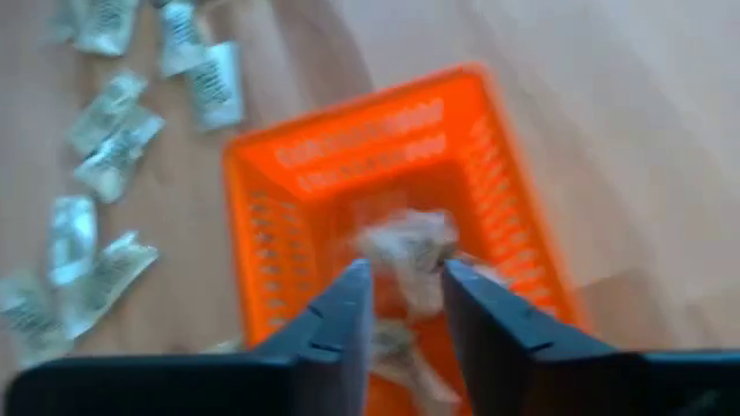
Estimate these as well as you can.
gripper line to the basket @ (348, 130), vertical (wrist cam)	Up by 31 millimetres.
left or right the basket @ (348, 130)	Left.
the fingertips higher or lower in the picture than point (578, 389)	Higher.
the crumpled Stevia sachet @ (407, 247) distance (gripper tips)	59 millimetres.
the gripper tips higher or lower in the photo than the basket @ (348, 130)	Lower.
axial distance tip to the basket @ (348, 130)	70 millimetres.
